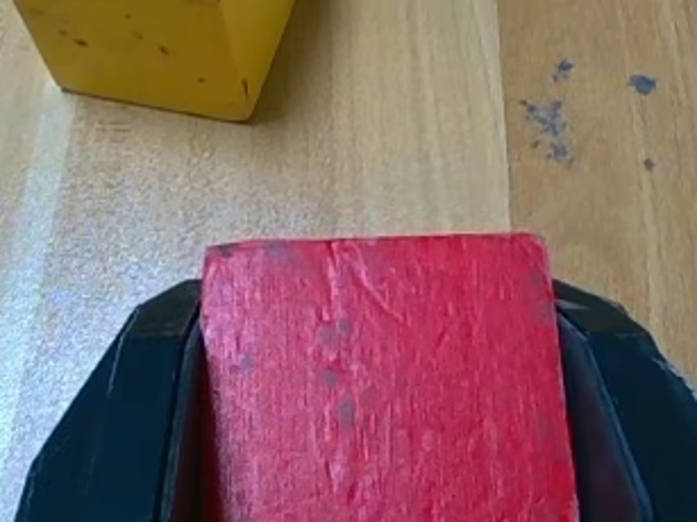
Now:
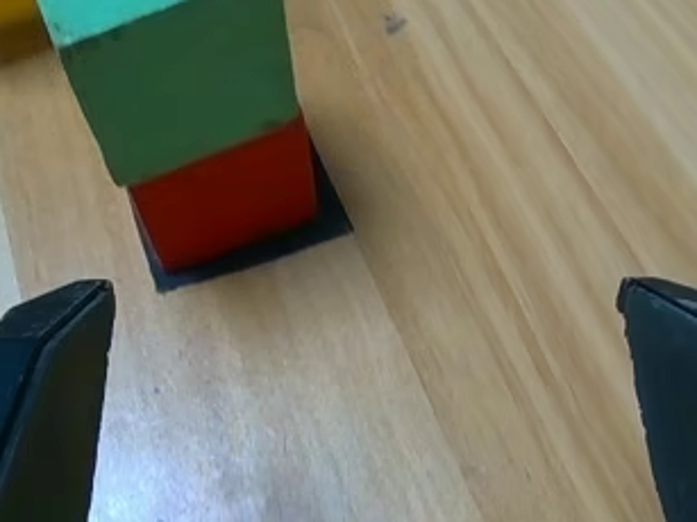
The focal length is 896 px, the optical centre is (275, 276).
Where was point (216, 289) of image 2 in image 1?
out of view
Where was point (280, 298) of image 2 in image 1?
out of view
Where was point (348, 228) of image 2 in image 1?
out of view
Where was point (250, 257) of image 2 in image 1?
out of view
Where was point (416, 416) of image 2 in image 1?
out of view
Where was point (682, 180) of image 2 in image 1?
out of view
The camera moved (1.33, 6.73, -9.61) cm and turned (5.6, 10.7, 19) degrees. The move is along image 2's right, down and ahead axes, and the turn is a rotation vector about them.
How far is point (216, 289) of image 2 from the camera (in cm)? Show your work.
In image 1: out of view, so can't triangulate
Depth by eye ≈ 21.0 cm
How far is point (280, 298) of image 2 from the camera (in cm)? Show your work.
In image 1: out of view, so can't triangulate
Depth by eye ≈ 20.7 cm
